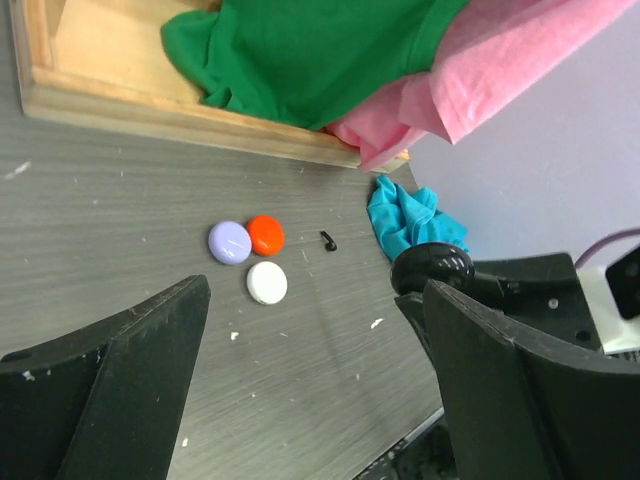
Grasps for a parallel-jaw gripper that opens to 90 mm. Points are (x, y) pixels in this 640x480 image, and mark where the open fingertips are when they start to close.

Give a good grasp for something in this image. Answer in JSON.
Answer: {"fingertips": [[232, 281], [290, 295]]}

